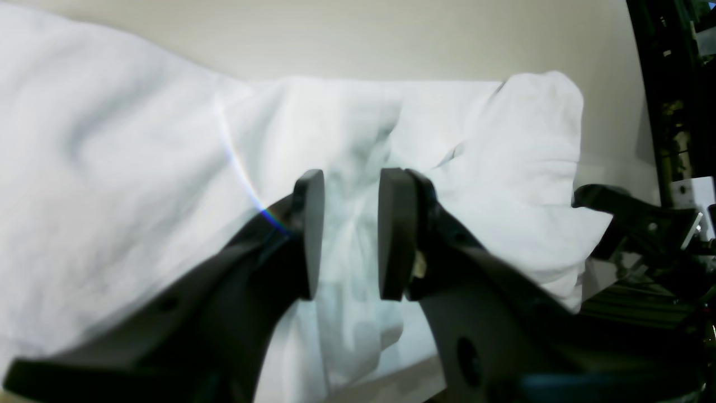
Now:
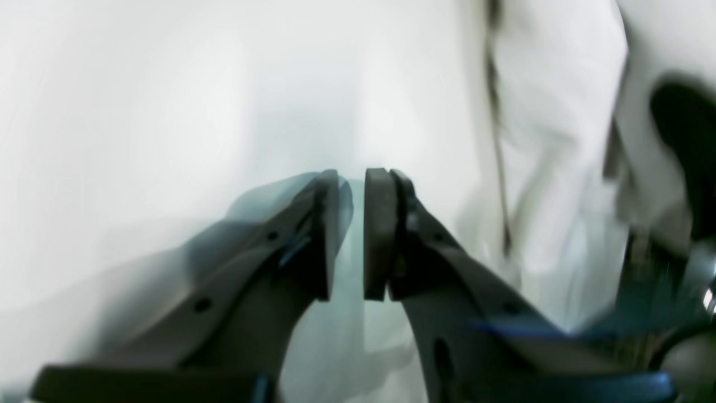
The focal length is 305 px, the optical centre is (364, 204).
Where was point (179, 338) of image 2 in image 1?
on the gripper
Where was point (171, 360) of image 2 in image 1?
on the gripper
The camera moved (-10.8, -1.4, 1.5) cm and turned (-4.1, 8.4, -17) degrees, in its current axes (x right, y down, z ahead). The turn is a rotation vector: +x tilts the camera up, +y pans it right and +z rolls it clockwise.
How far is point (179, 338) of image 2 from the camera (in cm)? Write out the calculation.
Same point in image 1: it moves with the camera, so can't triangulate
Depth ~ 5.3 cm
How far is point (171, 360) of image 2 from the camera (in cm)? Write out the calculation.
Same point in image 1: it moves with the camera, so can't triangulate
Depth ~ 4.8 cm
